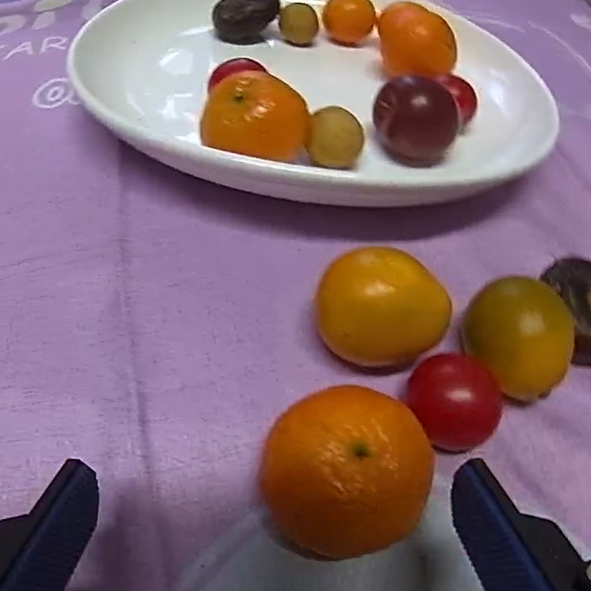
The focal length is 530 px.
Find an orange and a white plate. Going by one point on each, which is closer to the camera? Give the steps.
Orange: at (345, 479), depth ≈ 11.5 cm
White plate: at (141, 63), depth ≈ 25.9 cm
Compare the depths: 11.5 < 25.9
Closer: orange
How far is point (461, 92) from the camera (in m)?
0.229
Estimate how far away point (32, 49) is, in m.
0.274
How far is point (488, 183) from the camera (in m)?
0.180
